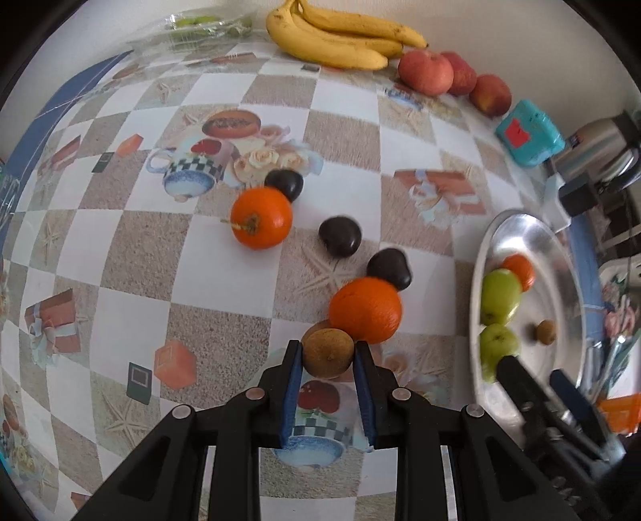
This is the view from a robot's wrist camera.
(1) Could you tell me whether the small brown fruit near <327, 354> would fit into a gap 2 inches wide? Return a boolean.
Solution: true
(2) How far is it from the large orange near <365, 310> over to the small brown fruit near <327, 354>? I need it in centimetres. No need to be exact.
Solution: 3 centimetres
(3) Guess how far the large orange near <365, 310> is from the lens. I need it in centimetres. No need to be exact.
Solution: 12 centimetres
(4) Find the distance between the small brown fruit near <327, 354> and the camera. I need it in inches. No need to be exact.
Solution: 4 inches
